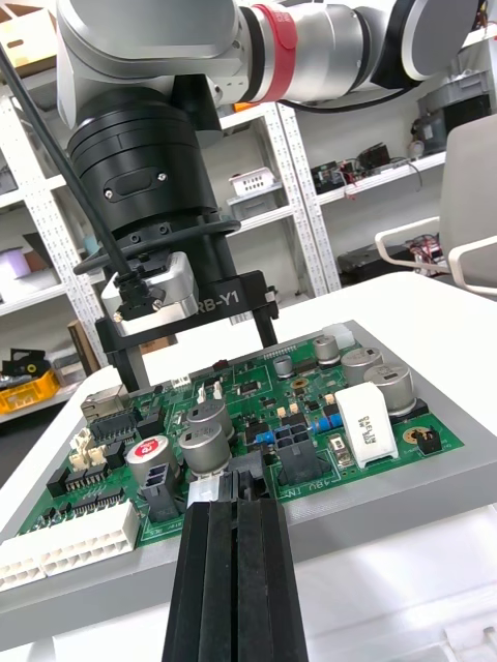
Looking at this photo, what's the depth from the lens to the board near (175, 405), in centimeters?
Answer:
Maybe 25.0 cm.
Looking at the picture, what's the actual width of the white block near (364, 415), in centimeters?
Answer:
Maybe 1.5 cm.
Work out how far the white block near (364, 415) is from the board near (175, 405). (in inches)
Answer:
About 5.5 in, straight-line.
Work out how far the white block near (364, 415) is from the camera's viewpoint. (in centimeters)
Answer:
It's about 14.1 cm away.
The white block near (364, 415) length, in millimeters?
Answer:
About 27 mm, I think.
